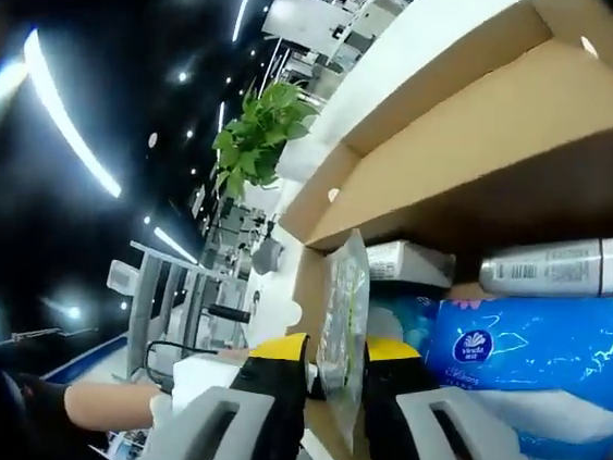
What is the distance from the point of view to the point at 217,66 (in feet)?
10.944

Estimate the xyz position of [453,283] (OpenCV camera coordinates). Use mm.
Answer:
(112, 41, 146)

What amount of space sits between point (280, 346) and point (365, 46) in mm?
4986

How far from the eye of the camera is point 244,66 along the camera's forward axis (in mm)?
4299

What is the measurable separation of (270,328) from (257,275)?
0.612 metres

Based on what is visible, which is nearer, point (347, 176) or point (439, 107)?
point (439, 107)

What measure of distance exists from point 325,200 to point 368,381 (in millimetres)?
220

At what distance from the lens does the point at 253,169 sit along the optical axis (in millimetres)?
526

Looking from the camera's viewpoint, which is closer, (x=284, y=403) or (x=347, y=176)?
(x=284, y=403)

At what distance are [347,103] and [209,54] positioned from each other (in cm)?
397.2

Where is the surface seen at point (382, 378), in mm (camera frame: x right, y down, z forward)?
(27, 54, 67)

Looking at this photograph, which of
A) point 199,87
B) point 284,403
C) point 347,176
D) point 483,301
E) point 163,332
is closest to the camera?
point 284,403

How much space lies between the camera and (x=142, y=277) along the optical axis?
171.2cm

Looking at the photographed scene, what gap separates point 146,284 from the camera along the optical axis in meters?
1.821

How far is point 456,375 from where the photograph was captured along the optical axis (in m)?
0.073

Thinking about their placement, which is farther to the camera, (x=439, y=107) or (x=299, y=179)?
(x=299, y=179)

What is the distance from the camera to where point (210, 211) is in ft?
19.008

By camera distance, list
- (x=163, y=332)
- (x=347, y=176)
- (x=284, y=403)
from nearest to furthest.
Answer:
(x=284, y=403) → (x=347, y=176) → (x=163, y=332)

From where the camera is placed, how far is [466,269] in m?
0.139

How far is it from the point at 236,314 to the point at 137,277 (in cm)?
145.6

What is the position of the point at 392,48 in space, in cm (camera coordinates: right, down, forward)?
(21.6, -49.2, 43.8)

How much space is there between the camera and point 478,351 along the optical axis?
0.229 feet

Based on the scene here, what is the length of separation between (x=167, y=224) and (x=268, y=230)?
3845mm
